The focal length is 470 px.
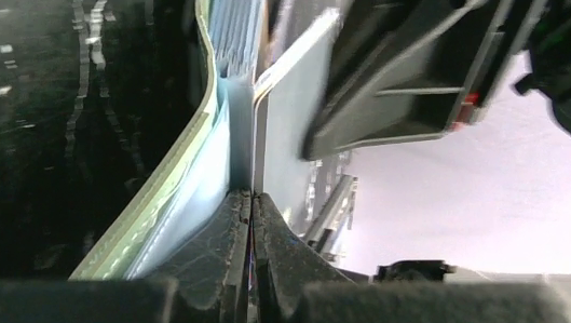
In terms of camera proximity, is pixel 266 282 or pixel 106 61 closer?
pixel 266 282

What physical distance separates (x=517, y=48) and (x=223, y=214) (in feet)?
0.524

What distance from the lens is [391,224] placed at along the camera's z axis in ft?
2.562

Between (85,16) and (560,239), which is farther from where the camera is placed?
(560,239)

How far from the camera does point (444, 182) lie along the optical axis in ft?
2.411

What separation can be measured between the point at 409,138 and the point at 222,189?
10.9 centimetres

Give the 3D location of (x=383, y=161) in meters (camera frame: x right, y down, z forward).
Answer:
(0.155, -0.001, 0.754)

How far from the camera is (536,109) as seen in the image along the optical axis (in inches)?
26.21

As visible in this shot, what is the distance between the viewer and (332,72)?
17.8 centimetres

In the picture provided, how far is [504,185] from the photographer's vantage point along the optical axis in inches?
27.88

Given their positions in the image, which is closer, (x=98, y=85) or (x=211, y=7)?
(x=98, y=85)

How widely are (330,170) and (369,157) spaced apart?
0.703ft

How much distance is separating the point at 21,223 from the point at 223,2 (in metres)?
0.091

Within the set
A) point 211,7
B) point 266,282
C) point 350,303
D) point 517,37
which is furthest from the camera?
point 517,37

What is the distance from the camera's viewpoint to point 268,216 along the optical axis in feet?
0.382

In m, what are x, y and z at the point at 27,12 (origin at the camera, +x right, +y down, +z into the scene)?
(-0.059, -0.034, 0.101)

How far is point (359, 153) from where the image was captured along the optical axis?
762mm

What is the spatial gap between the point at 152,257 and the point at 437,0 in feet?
0.468

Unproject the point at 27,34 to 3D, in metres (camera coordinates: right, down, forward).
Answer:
(-0.059, -0.029, 0.102)

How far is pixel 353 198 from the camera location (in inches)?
30.68

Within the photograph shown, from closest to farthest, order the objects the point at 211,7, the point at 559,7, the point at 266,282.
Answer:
the point at 266,282 < the point at 211,7 < the point at 559,7

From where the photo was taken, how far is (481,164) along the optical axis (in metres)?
0.709

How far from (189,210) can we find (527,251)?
73.5 centimetres
